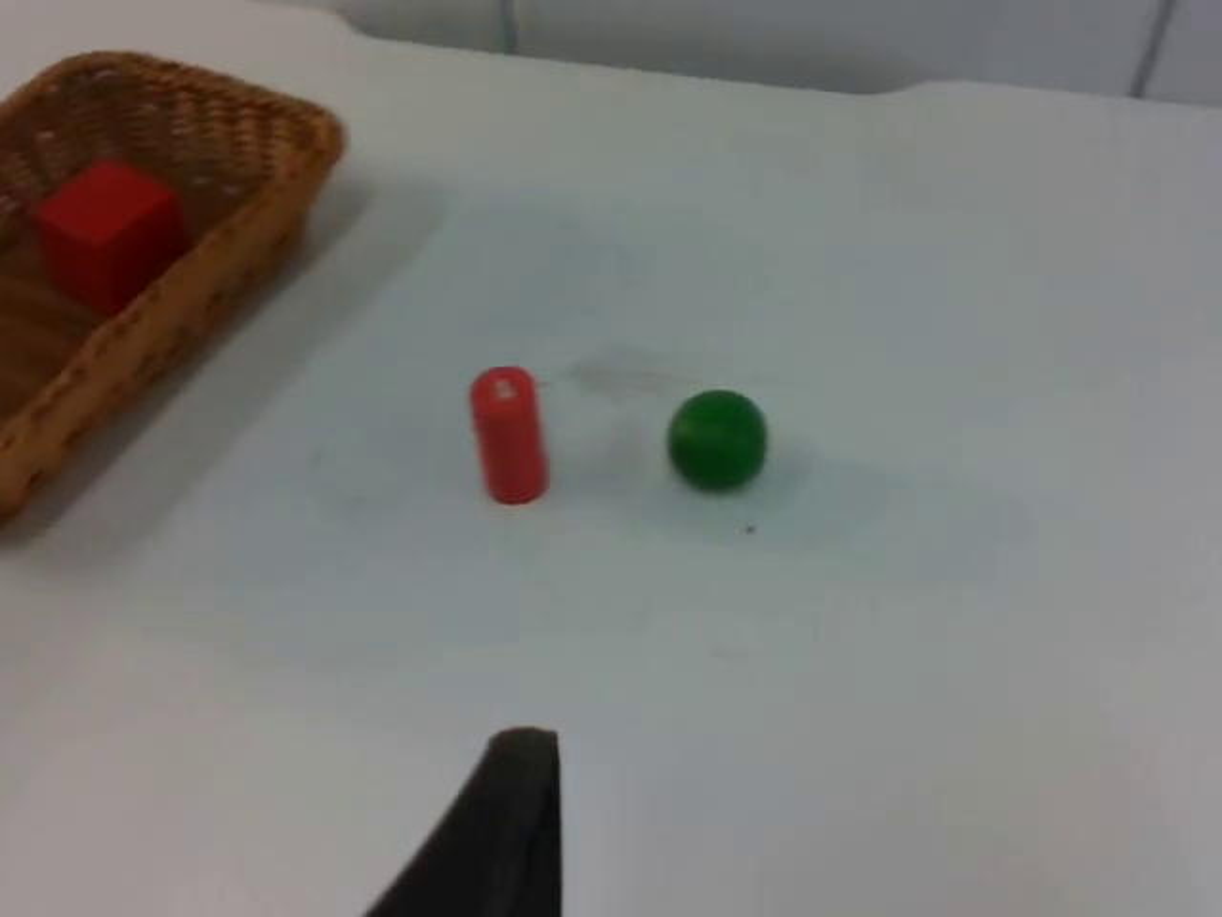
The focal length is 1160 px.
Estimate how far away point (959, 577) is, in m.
0.483
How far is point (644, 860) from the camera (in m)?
0.408
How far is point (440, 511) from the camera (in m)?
0.519
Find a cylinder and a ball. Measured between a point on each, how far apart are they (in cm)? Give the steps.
Cylinder: pixel (508, 438), depth ≈ 48.7 cm
Ball: pixel (716, 442), depth ≈ 49.7 cm
Difference across the image ≈ 8.8 cm
Depth difference = 49.7 - 48.7 = 1.0 cm
Total distance = √(difference across the image² + depth difference²) = √(8.8² + 1.0²) = 8.9 cm
